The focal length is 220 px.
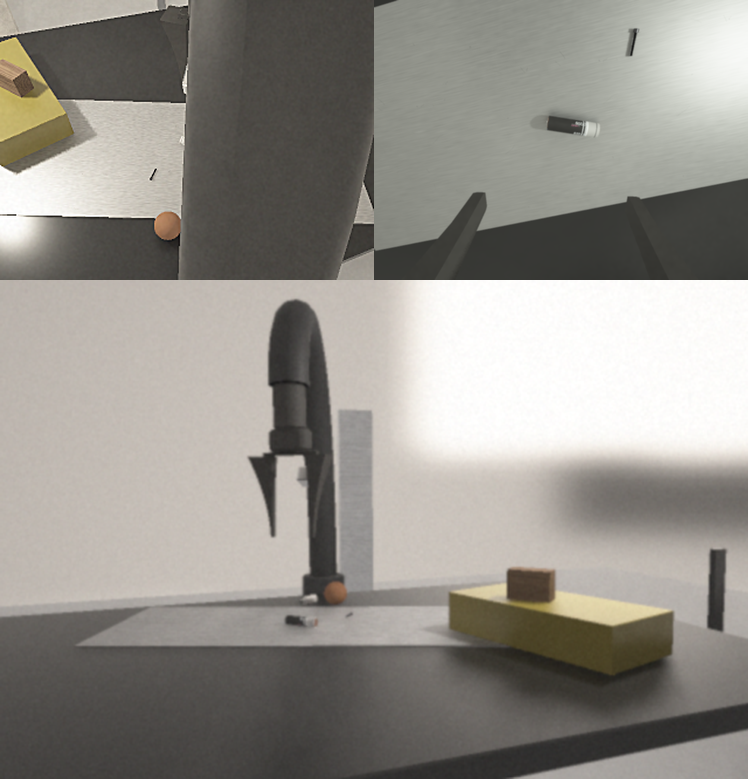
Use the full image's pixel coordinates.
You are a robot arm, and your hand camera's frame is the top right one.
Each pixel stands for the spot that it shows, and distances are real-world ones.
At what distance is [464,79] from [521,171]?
0.11 m

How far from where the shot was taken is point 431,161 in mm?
234

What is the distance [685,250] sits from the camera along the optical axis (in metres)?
0.29

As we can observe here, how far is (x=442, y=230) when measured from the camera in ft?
0.89

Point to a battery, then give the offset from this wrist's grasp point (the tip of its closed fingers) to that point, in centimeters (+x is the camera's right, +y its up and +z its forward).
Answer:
(573, 126), offset (1.3, 3.9, 11.1)

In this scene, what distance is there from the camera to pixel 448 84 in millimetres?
204

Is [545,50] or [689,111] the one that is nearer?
[545,50]

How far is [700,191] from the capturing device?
0.25 m

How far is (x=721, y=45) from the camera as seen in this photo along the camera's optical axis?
0.19 meters

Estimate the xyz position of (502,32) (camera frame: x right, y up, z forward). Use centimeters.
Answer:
(-5.0, 9.2, 18.8)

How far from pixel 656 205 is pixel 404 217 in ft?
1.00

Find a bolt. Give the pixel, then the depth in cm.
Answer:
(635, 32), 18.5 cm

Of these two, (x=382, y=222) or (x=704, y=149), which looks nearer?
(x=704, y=149)

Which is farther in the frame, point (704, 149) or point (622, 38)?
point (704, 149)

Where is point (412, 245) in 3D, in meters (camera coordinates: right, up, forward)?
(-0.192, -0.137, 0.284)

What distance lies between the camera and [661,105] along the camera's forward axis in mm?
213

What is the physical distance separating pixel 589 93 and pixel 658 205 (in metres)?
0.16

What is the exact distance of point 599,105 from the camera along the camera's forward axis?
0.21 metres

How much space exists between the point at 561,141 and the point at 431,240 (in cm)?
21.5
